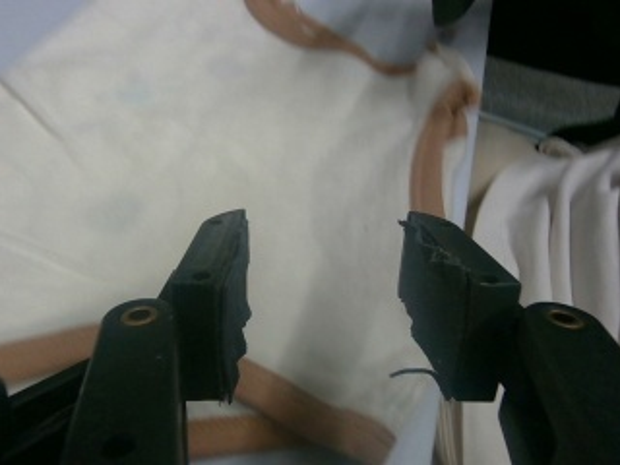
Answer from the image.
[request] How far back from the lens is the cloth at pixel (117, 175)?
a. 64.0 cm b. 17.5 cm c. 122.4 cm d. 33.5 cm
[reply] b
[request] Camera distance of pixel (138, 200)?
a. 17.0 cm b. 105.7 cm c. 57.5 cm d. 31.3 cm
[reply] a
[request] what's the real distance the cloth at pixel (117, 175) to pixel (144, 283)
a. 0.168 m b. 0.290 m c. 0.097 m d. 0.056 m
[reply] d
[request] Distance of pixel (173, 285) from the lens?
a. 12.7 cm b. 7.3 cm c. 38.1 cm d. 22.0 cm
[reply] b
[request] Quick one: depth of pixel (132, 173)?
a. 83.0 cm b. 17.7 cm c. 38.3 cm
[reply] b
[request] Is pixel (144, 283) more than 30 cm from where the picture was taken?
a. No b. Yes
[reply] a
